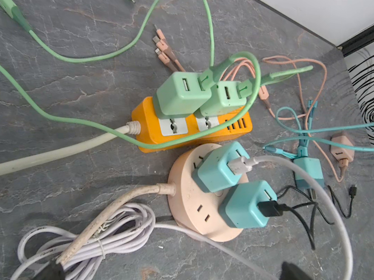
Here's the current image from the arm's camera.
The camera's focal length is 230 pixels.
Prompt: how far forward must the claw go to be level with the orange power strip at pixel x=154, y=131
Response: 15.1 centimetres

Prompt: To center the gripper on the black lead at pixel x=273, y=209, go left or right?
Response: right

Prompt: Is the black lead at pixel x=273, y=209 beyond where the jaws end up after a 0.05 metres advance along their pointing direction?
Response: yep

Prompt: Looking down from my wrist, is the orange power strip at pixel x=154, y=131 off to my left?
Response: yep

